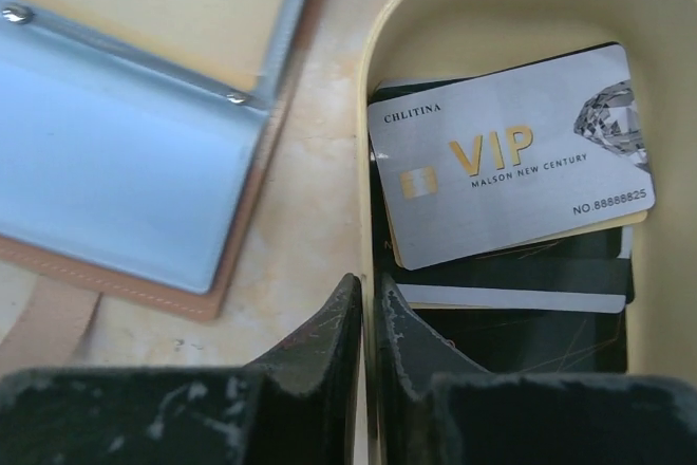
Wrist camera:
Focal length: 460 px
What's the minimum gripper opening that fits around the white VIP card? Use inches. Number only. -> 2.1
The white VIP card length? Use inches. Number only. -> 3.3
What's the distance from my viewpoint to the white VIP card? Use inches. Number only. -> 5.7
